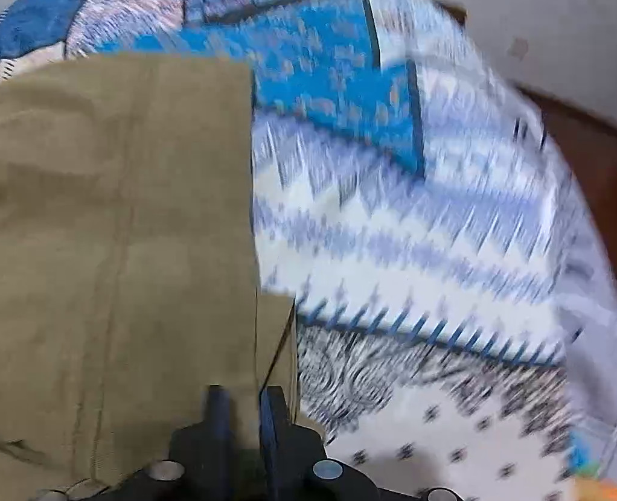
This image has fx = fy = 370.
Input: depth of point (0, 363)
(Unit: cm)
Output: Roughly 9.4 centimetres.
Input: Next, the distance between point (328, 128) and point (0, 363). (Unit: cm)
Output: Around 20.6 centimetres, point to point.
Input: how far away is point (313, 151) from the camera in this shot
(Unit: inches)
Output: About 8.2 inches from the camera.
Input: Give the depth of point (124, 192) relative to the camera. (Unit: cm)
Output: I'd say 14.6 centimetres.
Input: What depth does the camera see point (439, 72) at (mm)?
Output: Roughly 263 millimetres.
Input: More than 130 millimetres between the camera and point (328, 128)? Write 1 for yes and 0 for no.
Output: 1
